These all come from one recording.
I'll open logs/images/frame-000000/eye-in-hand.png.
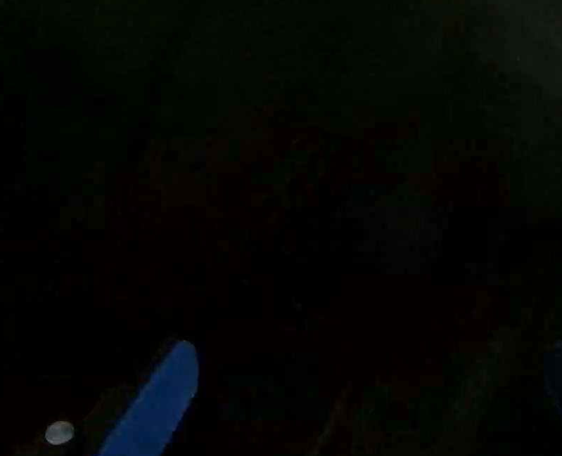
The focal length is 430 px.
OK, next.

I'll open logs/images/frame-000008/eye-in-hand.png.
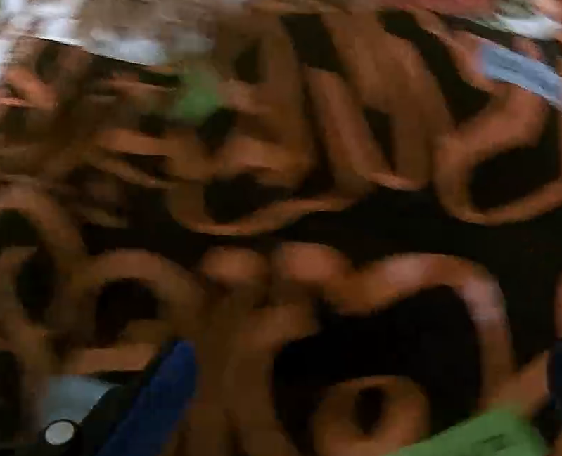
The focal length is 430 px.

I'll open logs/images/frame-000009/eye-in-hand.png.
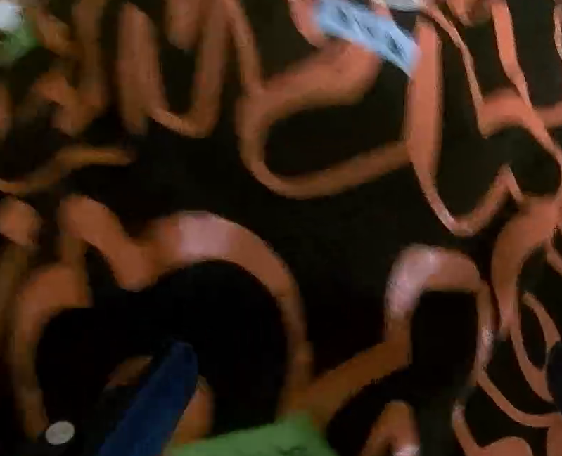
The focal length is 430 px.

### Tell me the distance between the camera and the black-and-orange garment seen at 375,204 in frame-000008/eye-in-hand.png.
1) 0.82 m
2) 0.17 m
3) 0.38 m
2)

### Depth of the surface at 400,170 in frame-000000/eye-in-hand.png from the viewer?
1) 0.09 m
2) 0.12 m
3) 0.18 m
3)

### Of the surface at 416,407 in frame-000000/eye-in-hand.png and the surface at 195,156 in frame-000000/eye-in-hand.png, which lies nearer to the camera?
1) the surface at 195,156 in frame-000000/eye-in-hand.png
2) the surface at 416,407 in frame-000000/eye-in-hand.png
2)

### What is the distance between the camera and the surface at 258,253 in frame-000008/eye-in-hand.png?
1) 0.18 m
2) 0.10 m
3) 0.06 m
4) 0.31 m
1)

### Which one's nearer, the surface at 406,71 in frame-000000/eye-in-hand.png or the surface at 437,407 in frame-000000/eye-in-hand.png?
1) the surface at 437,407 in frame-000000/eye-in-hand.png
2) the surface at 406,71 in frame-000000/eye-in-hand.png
1)

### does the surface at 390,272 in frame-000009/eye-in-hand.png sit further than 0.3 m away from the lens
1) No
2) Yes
1)

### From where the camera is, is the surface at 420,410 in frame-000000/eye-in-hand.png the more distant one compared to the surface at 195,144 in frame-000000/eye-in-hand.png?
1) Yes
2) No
2)

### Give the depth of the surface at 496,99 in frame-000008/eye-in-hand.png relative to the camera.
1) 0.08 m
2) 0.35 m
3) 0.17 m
3)

